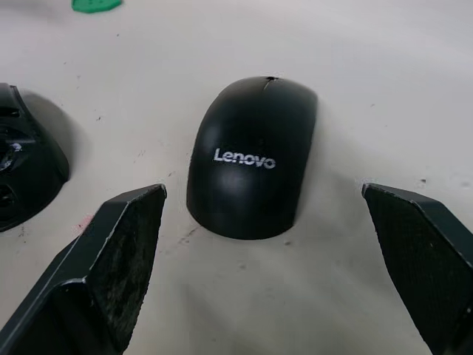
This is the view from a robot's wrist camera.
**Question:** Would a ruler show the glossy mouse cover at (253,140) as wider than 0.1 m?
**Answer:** No

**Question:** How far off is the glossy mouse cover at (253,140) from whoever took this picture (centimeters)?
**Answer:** Approximately 12.7 cm.

